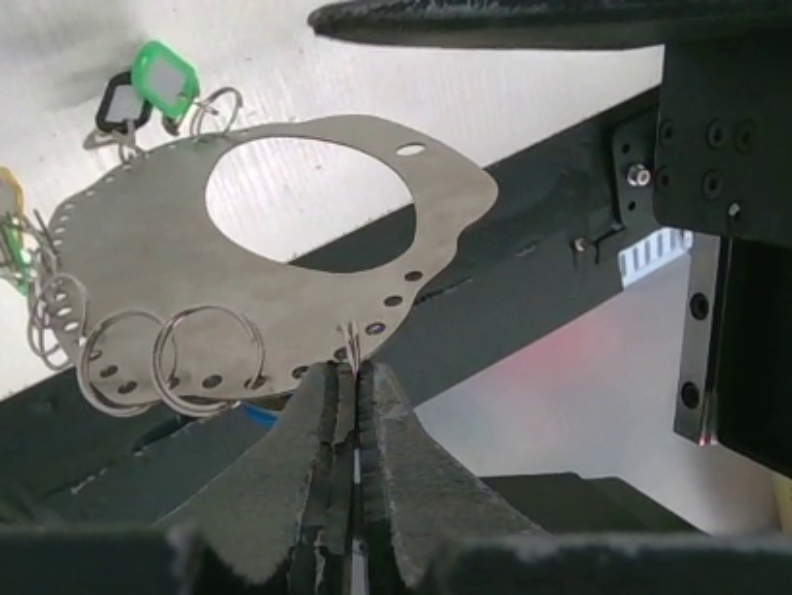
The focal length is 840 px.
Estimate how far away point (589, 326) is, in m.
0.55
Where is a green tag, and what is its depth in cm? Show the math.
Location: (165, 78)
Opposite edges: (136, 58), (193, 101)
Span in the image = sqrt((193 - 136)**2 + (101 - 58)**2) = 71 px
True span ~ 2.9 cm
Distance from the camera = focal length * true span / span in the image = 840 * 2.9 / 71 = 34.3 cm
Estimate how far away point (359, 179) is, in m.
0.43
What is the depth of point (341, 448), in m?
0.10
